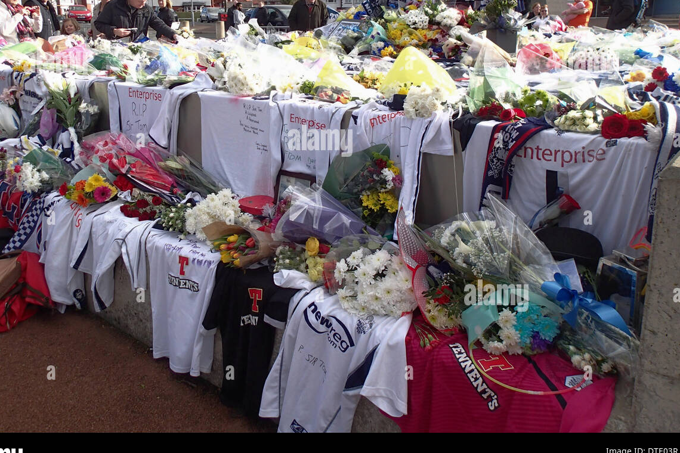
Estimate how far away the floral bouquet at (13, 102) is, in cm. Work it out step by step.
Endpoints: (18, 86), (18, 118)
True size ~ 32.0 cm
Apparent size = 118 - 86 = 32 px
Focal length ~ 540 px
Distance = focal length * true size / apparent size = 540 * 32.0 / 32 = 540.0 cm
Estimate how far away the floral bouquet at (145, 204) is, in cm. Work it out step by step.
Endpoints: (121, 205), (165, 205)
True size ~ 30.2 cm
Apparent size = 165 - 121 = 44 px
Distance = focal length * true size / apparent size = 540 * 30.2 / 44 = 370.6 cm
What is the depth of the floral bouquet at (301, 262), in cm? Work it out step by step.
Endpoints: (276, 248), (325, 261)
True size ~ 26.7 cm
Apparent size = sqrt((325 - 276)**2 + (261 - 248)**2) = 51 px
Distance = focal length * true size / apparent size = 540 * 26.7 / 51 = 282.7 cm
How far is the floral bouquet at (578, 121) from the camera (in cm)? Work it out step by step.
Endpoints: (553, 121), (602, 121)
True size ~ 23.4 cm
Apparent size = 602 - 553 = 49 px
Distance = focal length * true size / apparent size = 540 * 23.4 / 49 = 257.9 cm
